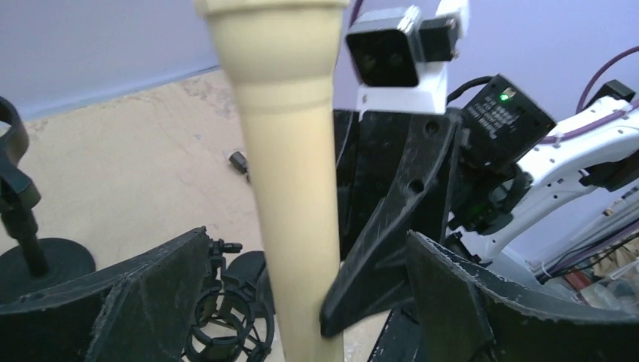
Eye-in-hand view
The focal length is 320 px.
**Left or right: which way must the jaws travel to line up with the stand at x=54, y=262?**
left

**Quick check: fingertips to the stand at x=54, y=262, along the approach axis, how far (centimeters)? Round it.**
12

